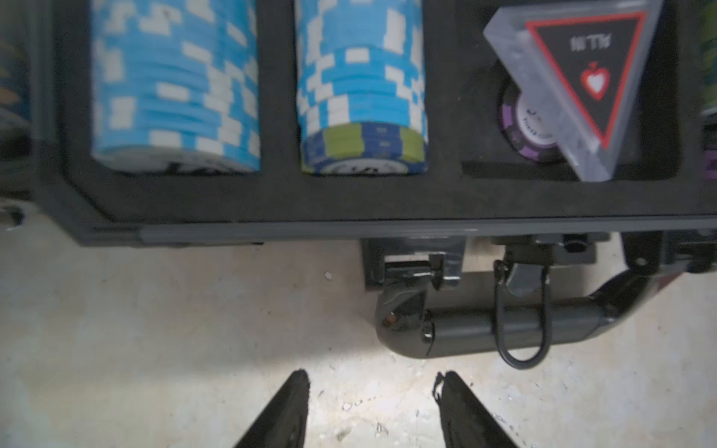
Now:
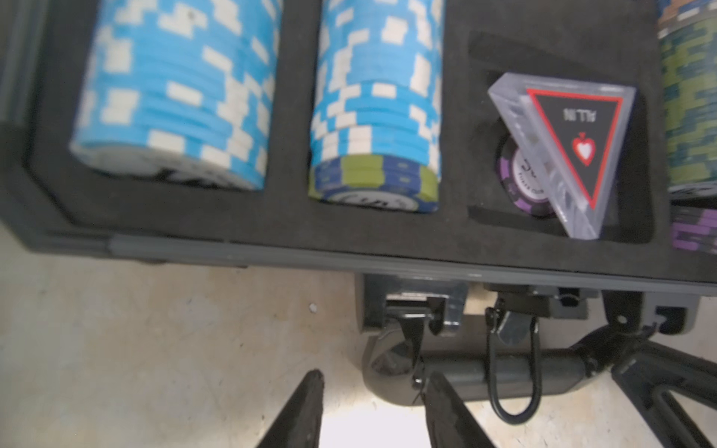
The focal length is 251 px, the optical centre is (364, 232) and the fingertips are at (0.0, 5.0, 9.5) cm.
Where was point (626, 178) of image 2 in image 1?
[648, 107]
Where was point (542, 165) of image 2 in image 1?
[549, 106]
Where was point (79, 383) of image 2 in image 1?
[145, 351]
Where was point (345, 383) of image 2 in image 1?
[364, 340]
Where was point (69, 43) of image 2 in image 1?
[75, 57]
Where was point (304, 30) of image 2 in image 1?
[278, 2]
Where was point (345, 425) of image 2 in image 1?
[367, 376]
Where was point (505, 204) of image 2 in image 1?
[507, 154]
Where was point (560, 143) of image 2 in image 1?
[566, 79]
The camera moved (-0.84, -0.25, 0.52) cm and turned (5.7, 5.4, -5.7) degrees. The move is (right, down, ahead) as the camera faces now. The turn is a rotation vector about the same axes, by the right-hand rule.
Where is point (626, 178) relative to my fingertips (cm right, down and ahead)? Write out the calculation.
Same point in image 1: (648, 107)
Lens distortion: small
With the camera's turn undone = (648, 107) rotated by (-5.7, -5.4, 5.7) degrees = (599, 170)
Disparity in x = 599 − 626 = -27 px
Pixels from centre = 599 − 364 = 235 px
Depth = (focal length × move right − pixels from centre × move ahead) / disparity = (251 × (-0.84) − 235 × 0.52) / (-27) = (-210.84 − 122.2) / (-27) = -333.04 / (-27) = 12.3 cm
Right of the camera ≈ 12.9 cm
Down from the camera ≈ -2.5 cm
Offset = (right, down, depth) − fingertips = (12.9, -2.5, 12.3) − (0.0, 5.0, 9.5) = (12.9, -7.5, 2.8) cm
Between the fingers? no
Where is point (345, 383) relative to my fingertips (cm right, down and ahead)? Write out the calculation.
Same point in image 1: (364, 340)
Lens distortion: small
With the camera's turn undone = (364, 340) rotated by (-5.7, -5.4, 5.7) degrees = (327, 370)
Disparity in x = 327 − 345 = -18 px
Pixels from centre = 327 − 364 = -37 px
Depth = (focal length × move right − pixels from centre × move ahead) / disparity = (251 × (-0.84) − (-37) × 0.52) / (-18) = (-210.84 − (-19.24)) / (-18) = -191.6 / (-18) = 10.6 cm
Right of the camera ≈ -0.8 cm
Down from the camera ≈ 5.9 cm
Offset = (right, down, depth) − fingertips = (-0.8, 5.9, 10.6) − (0.0, 5.0, 9.5) = (-0.8, 0.9, 1.1) cm
Between the fingers? maybe
